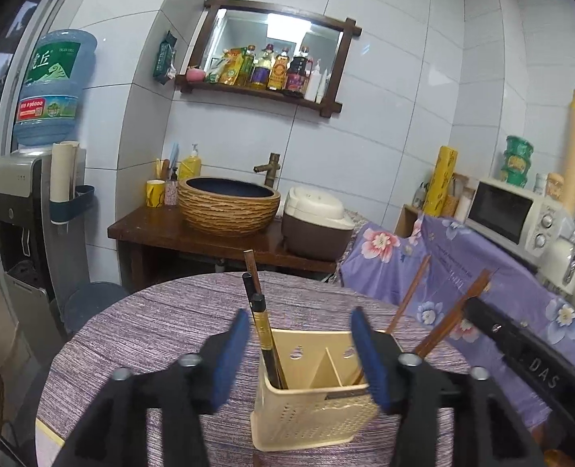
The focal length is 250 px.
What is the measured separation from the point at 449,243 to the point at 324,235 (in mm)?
582

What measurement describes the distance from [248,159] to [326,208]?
1.846 ft

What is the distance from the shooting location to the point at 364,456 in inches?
8.13

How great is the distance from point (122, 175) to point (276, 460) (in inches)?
36.13

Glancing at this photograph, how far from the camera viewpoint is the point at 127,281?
851 millimetres

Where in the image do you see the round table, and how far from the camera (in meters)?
(139, 341), 0.315 meters

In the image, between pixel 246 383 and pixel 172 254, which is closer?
pixel 246 383

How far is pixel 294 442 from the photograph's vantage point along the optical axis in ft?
0.690

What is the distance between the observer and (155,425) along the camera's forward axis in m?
0.199

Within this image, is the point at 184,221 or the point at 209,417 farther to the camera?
the point at 184,221

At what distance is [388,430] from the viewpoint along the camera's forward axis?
247 millimetres

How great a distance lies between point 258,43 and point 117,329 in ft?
4.062

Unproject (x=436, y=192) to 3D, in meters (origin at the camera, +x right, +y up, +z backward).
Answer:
(0.715, 0.212, -1.028)

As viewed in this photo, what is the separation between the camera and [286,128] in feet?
3.536

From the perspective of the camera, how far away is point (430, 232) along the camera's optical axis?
100.0 cm

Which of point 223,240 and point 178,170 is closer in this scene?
point 223,240

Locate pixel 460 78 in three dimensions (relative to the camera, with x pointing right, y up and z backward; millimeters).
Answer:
(1037, 990, -1011)

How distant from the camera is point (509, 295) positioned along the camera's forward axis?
52.4 cm
